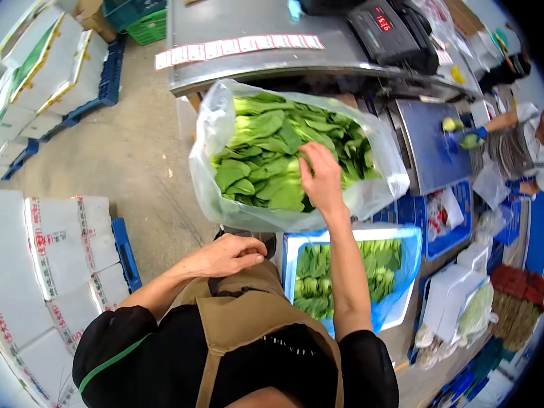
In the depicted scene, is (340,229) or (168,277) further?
(340,229)

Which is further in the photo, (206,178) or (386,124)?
(386,124)

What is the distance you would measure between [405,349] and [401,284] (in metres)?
1.716

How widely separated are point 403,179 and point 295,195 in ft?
0.790

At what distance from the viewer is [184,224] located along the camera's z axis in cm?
130.4

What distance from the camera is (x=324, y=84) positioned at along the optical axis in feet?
3.520

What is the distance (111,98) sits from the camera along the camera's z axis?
110.8 cm

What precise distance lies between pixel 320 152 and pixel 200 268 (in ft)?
0.891

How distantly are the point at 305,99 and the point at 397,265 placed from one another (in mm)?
817

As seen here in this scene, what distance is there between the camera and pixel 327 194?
339 mm

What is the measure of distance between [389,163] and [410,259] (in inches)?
25.18

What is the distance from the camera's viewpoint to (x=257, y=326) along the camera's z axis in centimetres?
20.8

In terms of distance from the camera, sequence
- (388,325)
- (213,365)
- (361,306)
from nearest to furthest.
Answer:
(213,365)
(361,306)
(388,325)

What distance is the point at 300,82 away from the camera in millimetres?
1100

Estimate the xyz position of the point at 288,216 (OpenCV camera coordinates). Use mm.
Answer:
(35, 25, 442)

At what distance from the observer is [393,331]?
59.21 inches

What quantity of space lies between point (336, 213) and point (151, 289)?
0.339m

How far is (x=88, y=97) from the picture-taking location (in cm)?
97.2

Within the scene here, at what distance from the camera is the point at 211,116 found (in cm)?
29.8

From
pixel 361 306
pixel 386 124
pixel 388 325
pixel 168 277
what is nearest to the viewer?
pixel 168 277

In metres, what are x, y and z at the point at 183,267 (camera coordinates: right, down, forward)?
(-0.134, 0.099, 0.291)

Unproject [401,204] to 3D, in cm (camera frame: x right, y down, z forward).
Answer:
(100.4, 0.3, 138.9)

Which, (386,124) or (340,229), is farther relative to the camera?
(386,124)
